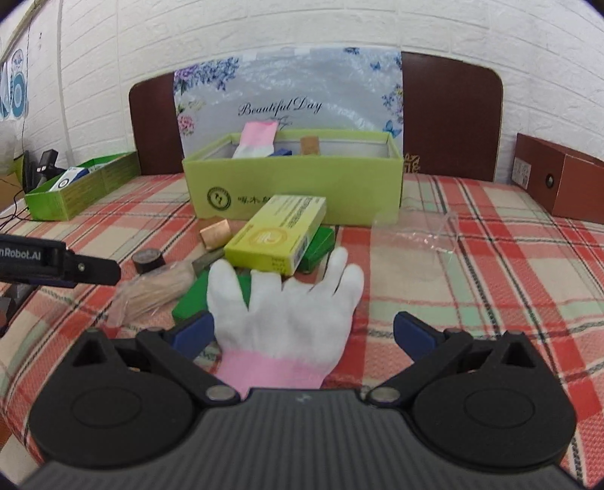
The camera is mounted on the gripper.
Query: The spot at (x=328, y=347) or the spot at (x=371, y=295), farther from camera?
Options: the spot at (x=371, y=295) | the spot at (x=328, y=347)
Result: the spot at (x=371, y=295)
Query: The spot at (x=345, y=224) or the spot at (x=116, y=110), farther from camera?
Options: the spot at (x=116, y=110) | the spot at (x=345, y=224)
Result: the spot at (x=116, y=110)
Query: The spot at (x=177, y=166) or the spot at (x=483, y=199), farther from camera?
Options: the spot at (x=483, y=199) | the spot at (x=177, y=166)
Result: the spot at (x=177, y=166)
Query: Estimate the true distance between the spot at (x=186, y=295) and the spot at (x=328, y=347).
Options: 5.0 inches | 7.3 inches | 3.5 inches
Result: 5.0 inches
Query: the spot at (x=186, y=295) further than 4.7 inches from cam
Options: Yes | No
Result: Yes
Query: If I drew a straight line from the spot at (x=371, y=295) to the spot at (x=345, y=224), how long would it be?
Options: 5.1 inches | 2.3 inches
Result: 5.1 inches
